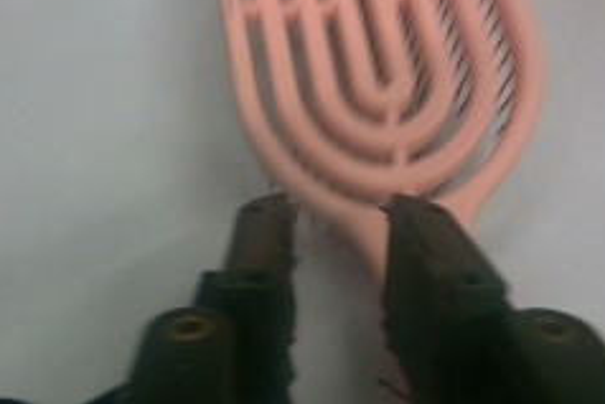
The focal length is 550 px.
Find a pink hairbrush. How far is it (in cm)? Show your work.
Pixel: (382, 41)
Endpoints: (239, 108), (538, 62)
Apparent size = √((538 − 239)² + (108 − 62)²) = 303 px
Actual size ≈ 7.0 cm
Distance from the camera = focal length × actual size ÷ apparent size = 550 × 7.0 ÷ 303 = 12.7 cm
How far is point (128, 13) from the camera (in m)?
0.18
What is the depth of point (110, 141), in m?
0.17
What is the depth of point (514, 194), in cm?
15.2
